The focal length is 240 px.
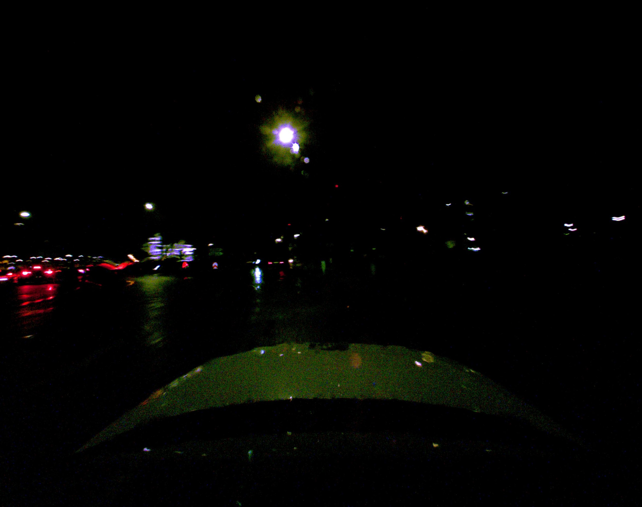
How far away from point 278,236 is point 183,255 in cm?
1505

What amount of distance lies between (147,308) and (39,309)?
4221 millimetres

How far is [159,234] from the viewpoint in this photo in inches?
1232

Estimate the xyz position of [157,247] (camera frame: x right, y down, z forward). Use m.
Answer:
(-21.74, -0.57, 31.17)

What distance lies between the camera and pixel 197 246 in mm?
28074

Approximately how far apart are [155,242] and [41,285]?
11.2 meters

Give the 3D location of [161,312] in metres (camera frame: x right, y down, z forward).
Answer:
(-4.76, 1.74, 6.99)

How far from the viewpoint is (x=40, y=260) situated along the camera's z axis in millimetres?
39563

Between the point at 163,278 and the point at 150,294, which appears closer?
the point at 150,294

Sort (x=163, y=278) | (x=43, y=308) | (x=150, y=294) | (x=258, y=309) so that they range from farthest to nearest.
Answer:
1. (x=163, y=278)
2. (x=150, y=294)
3. (x=43, y=308)
4. (x=258, y=309)

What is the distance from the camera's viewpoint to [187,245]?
3287 cm

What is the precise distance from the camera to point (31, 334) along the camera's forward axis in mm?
5428

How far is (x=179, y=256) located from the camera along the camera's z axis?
32396mm

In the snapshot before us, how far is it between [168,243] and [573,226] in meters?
41.9

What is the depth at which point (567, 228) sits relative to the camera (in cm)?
1855

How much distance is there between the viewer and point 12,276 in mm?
24155

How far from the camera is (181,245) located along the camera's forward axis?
32.5 meters

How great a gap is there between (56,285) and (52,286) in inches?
8.0

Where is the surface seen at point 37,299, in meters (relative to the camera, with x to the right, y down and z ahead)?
(-12.72, 2.09, 10.60)

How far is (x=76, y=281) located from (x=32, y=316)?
21.5 meters

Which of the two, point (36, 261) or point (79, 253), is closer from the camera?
point (36, 261)

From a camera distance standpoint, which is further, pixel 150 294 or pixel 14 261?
pixel 14 261

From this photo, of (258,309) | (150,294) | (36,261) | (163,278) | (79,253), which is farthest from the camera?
(79,253)
